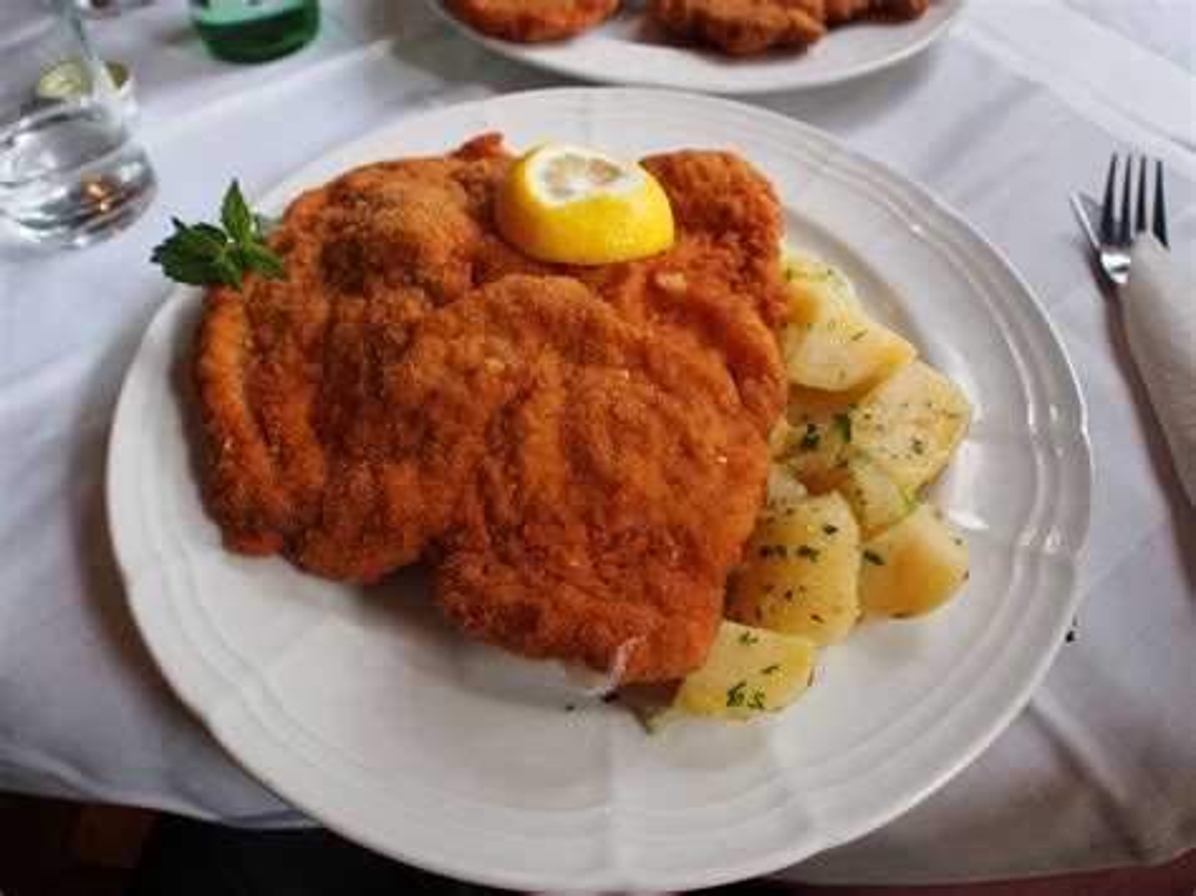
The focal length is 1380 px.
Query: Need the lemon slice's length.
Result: 0.055 metres.
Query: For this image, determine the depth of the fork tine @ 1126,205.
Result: 0.496 metres.
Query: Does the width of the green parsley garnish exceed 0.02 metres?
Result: Yes.
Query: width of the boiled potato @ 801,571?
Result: 0.041 metres.
